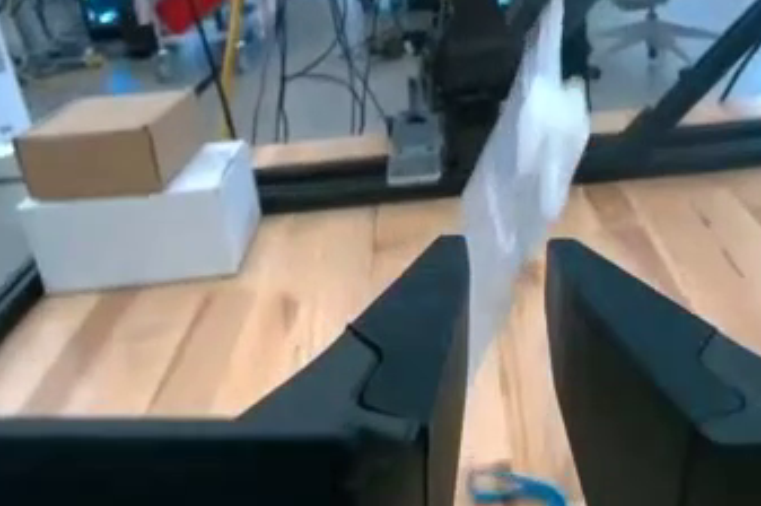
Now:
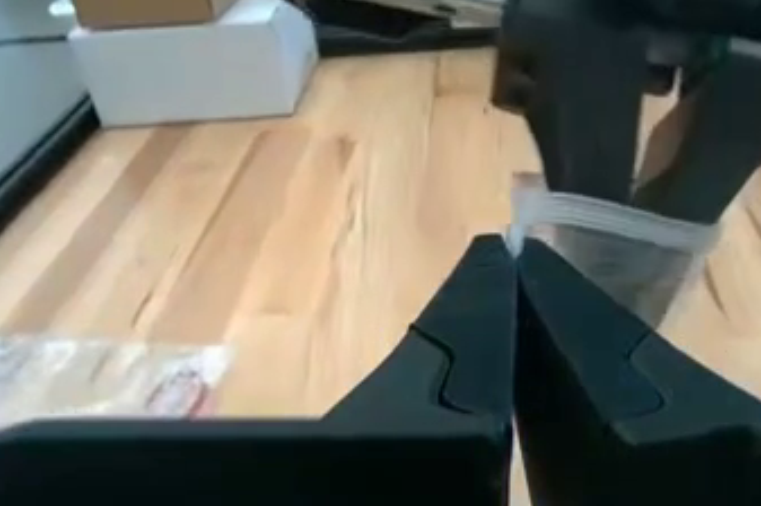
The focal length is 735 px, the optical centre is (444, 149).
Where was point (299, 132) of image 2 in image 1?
[244, 293]
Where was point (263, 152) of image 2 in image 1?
[209, 315]
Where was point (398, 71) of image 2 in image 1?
[337, 226]
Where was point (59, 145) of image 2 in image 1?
[6, 313]
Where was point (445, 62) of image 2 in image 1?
[382, 216]
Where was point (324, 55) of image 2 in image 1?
[265, 213]
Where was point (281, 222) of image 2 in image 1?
[228, 387]
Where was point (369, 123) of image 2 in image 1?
[311, 281]
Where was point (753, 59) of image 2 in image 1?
moved
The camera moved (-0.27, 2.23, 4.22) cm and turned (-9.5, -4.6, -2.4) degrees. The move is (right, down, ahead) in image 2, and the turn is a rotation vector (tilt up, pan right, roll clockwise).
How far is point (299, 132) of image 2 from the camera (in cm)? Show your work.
In image 1: (244, 293)
Lens distortion: small
With the camera's turn undone = (244, 293) rotated by (9.5, 4.6, 2.4) degrees = (306, 161)
Parallax in y = 161 - 132 = 29 px
Pixels from centre = 161 - 149 = 12 px
Depth = (focal length × move down - pixels from centre × move ahead) / parallax = (735 × 2.23 - 12 × 4.22) / 29 = (1639.05 - 50.64) / 29 = 1588.41 / 29 = 54.8 cm
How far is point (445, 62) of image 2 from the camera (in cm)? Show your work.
In image 1: (382, 216)
Lens distortion: small
With the camera's turn undone = (382, 216) rotated by (9.5, 4.6, 2.4) degrees = (441, 92)
Parallax in y = 92 - 62 = 30 px
Pixels from centre = 92 - 149 = -57 px
Depth = (focal length × move down - pixels from centre × move ahead) / parallax = (735 × 2.23 - (-57) × 4.22) / 30 = (1639.05 - (-240.54)) / 30 = 1879.59 / 30 = 62.7 cm
